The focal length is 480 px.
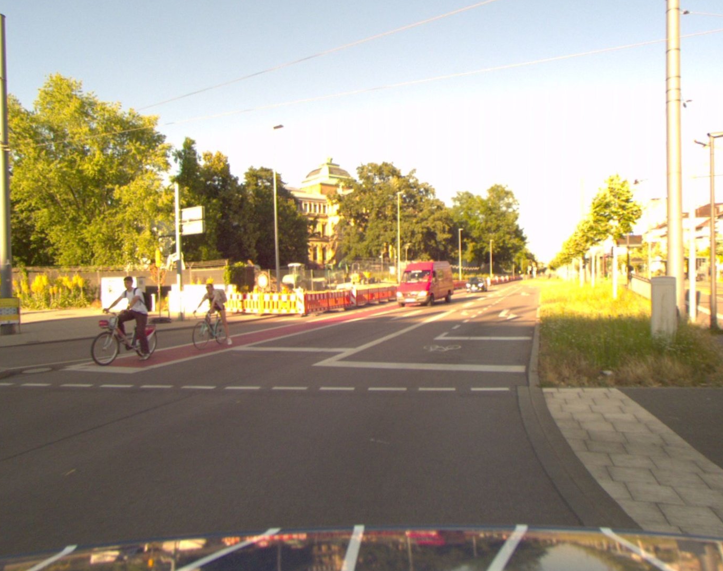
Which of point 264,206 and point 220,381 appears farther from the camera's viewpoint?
point 264,206

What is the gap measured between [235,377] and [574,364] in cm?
566

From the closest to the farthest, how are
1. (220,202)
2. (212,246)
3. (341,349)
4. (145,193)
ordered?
(341,349), (145,193), (220,202), (212,246)

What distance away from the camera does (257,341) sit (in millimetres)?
13656

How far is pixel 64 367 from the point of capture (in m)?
10.3

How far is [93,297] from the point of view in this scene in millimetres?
30548

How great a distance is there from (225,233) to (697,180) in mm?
56226

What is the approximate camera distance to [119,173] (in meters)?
46.1

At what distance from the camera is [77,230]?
46201 millimetres

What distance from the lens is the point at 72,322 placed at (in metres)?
20.4

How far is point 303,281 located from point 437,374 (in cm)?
3696

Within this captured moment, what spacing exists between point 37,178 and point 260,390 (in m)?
43.7

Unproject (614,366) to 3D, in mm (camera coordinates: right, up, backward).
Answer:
(3699, -1187, -7067)

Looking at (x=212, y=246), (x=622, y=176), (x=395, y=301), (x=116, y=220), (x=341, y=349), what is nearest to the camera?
(x=341, y=349)

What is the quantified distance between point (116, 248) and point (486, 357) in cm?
4751

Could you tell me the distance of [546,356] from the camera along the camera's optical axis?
8460mm

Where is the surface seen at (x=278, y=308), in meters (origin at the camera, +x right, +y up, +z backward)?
(-4.63, -1.27, -26.48)

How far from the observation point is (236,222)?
6229cm

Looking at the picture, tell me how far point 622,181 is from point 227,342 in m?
17.2

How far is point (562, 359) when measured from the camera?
775 cm

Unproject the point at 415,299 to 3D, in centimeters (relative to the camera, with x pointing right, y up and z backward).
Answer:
(295, -76, -2654)

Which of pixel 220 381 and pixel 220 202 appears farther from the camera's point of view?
pixel 220 202

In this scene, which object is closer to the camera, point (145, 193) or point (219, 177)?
point (145, 193)
